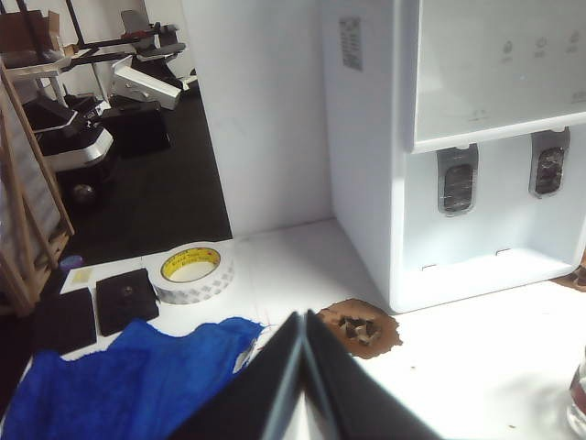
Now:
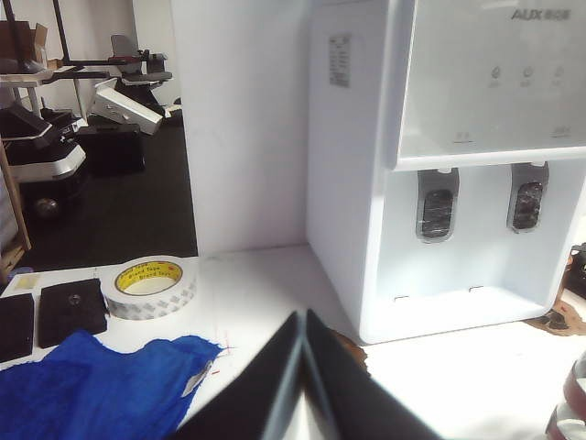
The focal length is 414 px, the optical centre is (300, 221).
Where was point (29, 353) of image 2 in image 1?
[94, 341]
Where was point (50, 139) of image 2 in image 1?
[78, 126]
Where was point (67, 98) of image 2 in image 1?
[87, 81]
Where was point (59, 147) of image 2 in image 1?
[86, 133]
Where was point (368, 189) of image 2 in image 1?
[388, 172]
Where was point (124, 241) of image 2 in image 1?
[160, 219]
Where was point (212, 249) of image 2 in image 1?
[245, 230]
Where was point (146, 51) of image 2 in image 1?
[157, 24]
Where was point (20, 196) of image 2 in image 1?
[58, 185]
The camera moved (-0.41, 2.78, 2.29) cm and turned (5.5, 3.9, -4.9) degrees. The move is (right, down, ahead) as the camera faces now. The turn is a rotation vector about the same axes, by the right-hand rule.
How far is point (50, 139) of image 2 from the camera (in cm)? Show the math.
Match in image 1: (78, 126)
Lens distortion: small
Without the rotation = (78, 126) rotated by (-5.5, -3.9, 4.9) degrees = (53, 144)
Parallax in y = 144 − 139 = 5 px, too small to triangulate
Depth ≈ 259.0 cm
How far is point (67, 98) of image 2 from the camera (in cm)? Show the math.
Match in image 1: (87, 81)
Lens distortion: small
Without the rotation = (87, 81) rotated by (-5.5, -3.9, 4.9) degrees = (68, 101)
Parallax in y = 101 − 98 = 3 px, too small to triangulate
Depth ≈ 358.0 cm
